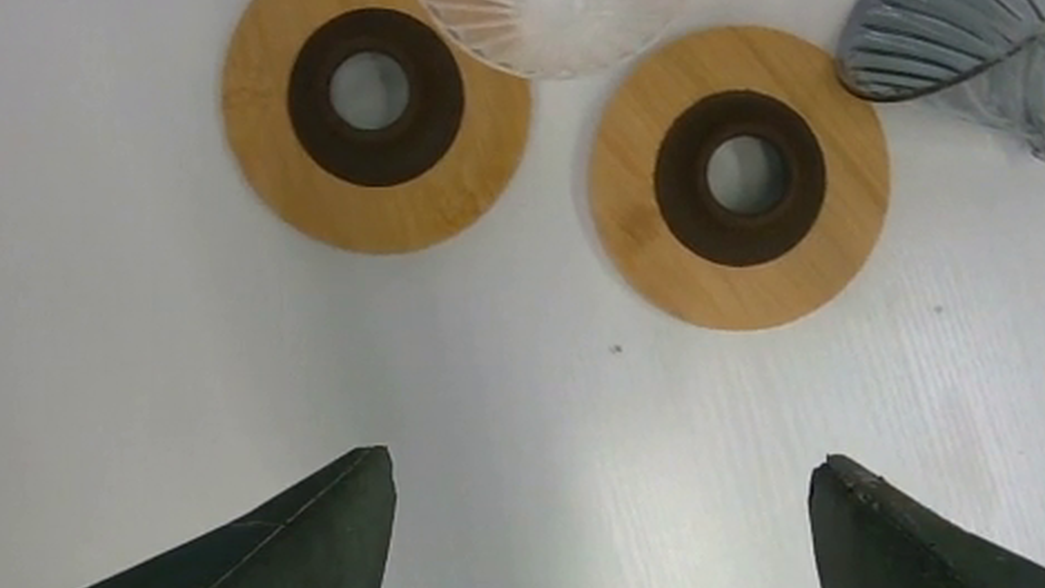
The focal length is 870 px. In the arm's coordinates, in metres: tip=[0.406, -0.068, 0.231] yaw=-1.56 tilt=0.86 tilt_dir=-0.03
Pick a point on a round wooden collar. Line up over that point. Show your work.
Round wooden collar: pixel (393, 188)
Spot straight below the gripper: (581, 410)
Error right in the image ≈ -0.073 m
Error up in the image ≈ 0.089 m
Image right, in the arm's axes = (cos(yaw), sin(yaw)) = (cos(-1.56), sin(-1.56)) = (0.011, -1.000)
Image up, in the arm's axes = (-sin(yaw), cos(yaw)) = (1.000, 0.011)
Move = error right × image right + error up × image up = -0.073 × (0.011, -1.000) + 0.089 × (1.000, 0.011) = (0.088, 0.074) m
Target = tip + move = (0.406, -0.068) + (0.088, 0.074) = (0.494, 0.006) m
Distance to move = √(0.088² + 0.074²) = 0.115 m
Lined up before the move (within 0.02 m)? 0.115 ≥ 0.02, so no
